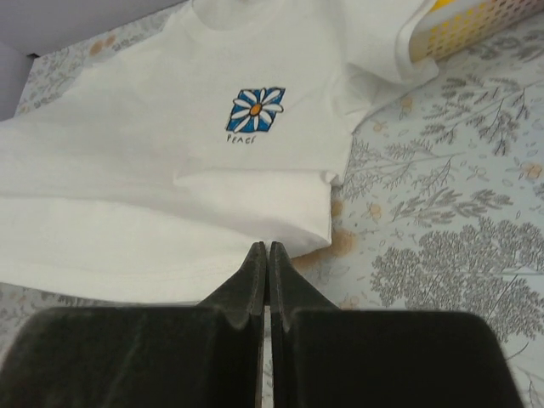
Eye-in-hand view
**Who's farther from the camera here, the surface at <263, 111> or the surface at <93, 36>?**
The surface at <93, 36>.

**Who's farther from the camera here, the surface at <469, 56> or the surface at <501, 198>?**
The surface at <469, 56>.

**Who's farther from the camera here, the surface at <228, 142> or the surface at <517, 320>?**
The surface at <228, 142>.

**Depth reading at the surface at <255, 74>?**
48.5 cm.

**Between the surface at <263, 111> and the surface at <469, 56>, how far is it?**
24.9 cm.

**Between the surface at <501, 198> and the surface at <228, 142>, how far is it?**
32.8 cm.

